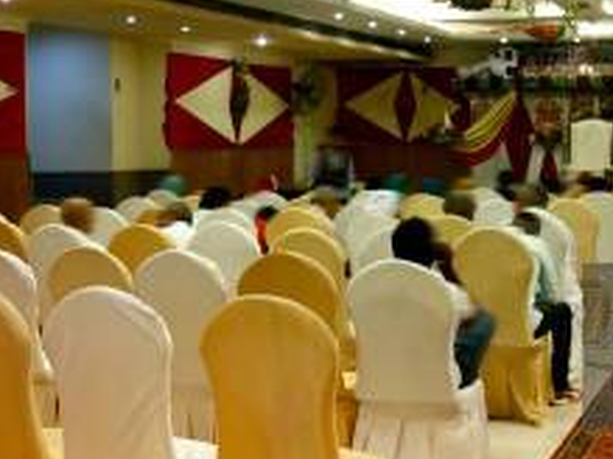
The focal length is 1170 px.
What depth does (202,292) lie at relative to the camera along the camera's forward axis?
16.7 feet

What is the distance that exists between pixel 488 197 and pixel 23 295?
5.33 meters

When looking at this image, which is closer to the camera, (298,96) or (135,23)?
(135,23)

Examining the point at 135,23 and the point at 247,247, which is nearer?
the point at 247,247

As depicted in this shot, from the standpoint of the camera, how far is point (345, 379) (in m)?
5.58

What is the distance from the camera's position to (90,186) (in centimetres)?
1555

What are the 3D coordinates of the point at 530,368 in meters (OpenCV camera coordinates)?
(1.24, 0.76, 6.40)

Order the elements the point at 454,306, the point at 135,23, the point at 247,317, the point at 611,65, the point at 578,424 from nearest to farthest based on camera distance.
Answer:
the point at 247,317 < the point at 454,306 < the point at 578,424 < the point at 135,23 < the point at 611,65

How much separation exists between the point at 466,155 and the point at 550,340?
45.6 ft

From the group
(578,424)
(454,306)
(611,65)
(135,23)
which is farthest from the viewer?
(611,65)

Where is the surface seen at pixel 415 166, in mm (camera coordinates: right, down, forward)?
(2041, -1174, 21624)

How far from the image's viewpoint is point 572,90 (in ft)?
59.9

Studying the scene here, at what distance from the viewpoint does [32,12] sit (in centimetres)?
1298

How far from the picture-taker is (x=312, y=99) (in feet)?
68.2

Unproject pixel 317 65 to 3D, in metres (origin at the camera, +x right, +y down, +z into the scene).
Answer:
(0.22, -2.99, 21.25)

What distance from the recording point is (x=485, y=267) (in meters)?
6.28

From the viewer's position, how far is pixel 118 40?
15876mm

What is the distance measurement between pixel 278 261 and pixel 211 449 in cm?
129

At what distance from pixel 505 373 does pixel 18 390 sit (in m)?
3.19

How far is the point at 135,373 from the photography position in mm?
3703

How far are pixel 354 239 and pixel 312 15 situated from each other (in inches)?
286

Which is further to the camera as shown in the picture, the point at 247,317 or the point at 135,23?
the point at 135,23

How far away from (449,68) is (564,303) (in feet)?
47.6
